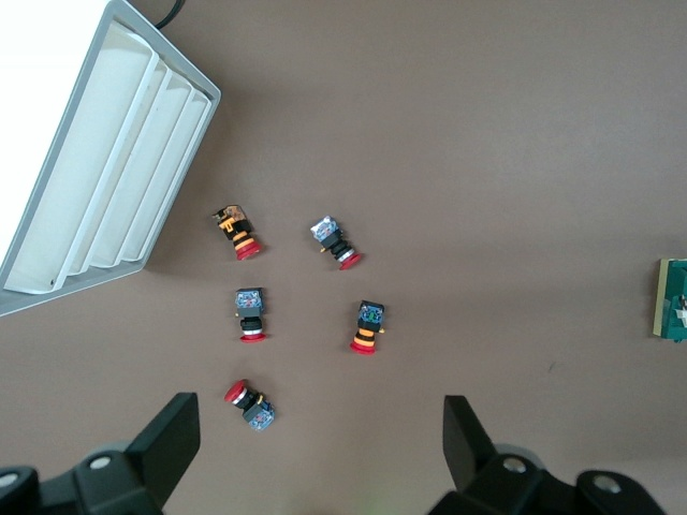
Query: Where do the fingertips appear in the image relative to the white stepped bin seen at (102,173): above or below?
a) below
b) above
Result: a
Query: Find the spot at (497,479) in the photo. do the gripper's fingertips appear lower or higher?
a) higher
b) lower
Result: a
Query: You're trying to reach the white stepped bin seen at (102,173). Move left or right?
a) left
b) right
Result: a
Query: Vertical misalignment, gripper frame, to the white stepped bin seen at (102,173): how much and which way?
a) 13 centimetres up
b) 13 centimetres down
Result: a
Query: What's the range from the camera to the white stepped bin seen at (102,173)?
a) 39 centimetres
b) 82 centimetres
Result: a
